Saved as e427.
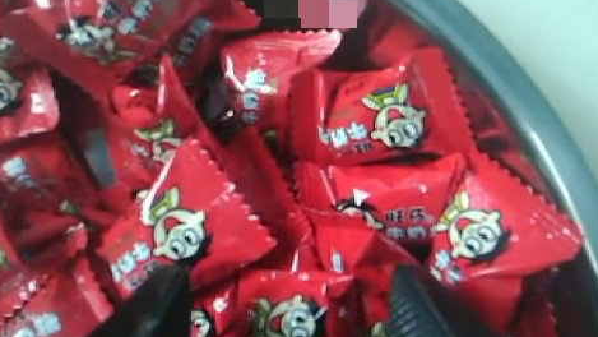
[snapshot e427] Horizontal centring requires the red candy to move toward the left.
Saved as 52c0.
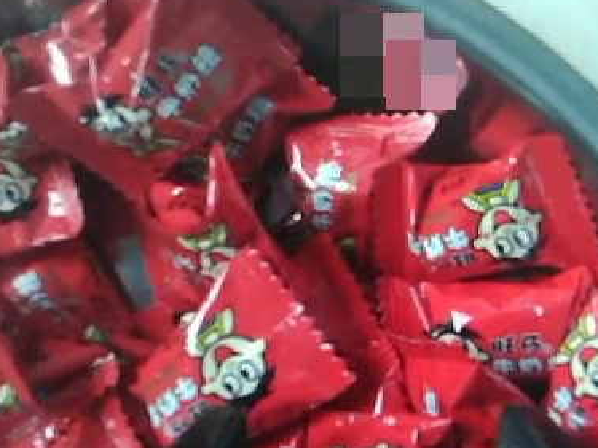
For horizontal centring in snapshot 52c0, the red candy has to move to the left.
